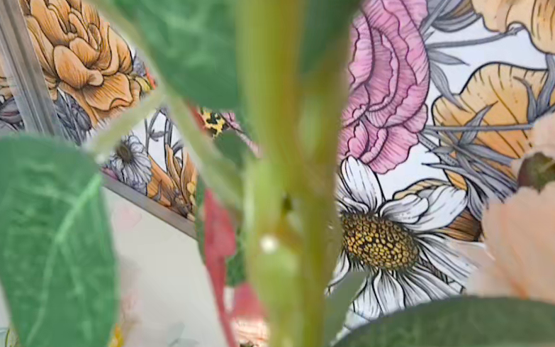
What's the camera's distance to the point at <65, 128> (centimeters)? Around 82.6 cm.
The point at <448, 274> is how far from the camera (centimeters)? Around 51.3 cm.
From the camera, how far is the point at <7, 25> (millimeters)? Around 720 mm.
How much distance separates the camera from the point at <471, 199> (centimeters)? Around 44.5 cm.
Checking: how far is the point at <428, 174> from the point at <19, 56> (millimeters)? Around 654 mm.
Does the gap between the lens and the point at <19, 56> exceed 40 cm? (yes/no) Yes.
